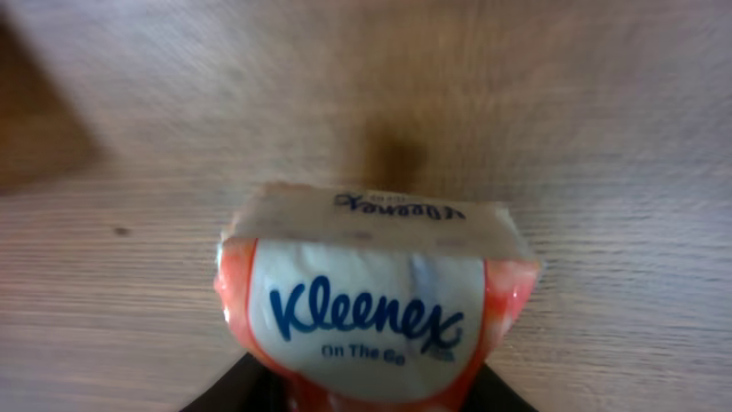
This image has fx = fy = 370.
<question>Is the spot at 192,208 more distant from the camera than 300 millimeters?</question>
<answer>No</answer>
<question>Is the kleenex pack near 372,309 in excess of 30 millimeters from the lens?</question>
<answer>Yes</answer>
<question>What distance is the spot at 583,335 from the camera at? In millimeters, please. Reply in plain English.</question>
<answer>It's 131 millimeters away.</answer>
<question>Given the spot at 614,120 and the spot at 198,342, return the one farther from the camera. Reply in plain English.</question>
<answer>My answer is the spot at 198,342.</answer>
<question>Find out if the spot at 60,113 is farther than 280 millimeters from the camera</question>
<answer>No</answer>
